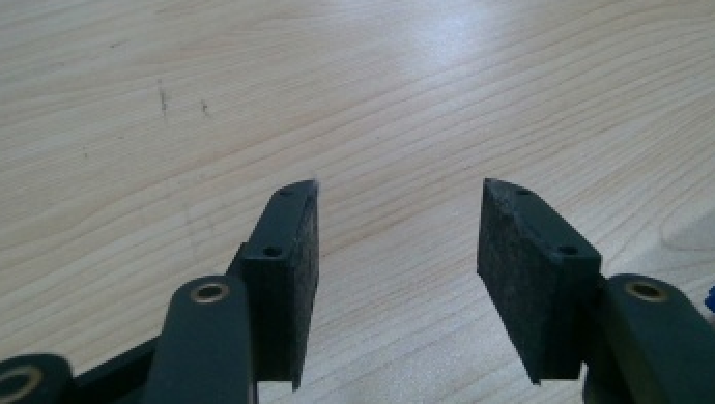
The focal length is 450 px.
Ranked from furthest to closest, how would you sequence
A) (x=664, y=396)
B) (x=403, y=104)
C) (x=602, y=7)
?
(x=602, y=7)
(x=403, y=104)
(x=664, y=396)

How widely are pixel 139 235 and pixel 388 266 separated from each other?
0.108 m

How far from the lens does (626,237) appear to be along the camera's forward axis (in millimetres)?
174

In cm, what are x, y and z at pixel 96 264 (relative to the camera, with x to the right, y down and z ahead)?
(-10.9, 2.6, 18.6)

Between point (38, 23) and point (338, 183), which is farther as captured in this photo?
point (38, 23)

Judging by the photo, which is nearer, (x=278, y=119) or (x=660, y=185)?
(x=660, y=185)

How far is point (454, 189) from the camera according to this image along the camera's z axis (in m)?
0.195

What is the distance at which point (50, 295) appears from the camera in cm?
17.9

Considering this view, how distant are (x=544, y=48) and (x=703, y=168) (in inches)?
3.98

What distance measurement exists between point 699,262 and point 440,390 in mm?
108

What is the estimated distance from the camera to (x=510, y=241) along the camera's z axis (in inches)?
3.51

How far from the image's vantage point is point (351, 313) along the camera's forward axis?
6.50 inches

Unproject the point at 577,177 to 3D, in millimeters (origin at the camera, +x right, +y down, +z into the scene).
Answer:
(94, -11, 193)

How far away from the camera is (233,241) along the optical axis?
7.40 inches

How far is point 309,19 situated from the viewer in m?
0.284

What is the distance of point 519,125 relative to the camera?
0.214 m

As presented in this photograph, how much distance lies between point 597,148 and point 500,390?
4.71 inches

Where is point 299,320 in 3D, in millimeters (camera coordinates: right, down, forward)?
(-11, 21, 82)

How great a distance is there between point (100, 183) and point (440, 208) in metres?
0.160

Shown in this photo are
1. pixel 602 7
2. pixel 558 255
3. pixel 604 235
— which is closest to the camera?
pixel 558 255

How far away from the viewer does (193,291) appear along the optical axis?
0.233ft

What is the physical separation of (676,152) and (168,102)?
25.1cm

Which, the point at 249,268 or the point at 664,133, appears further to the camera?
the point at 664,133
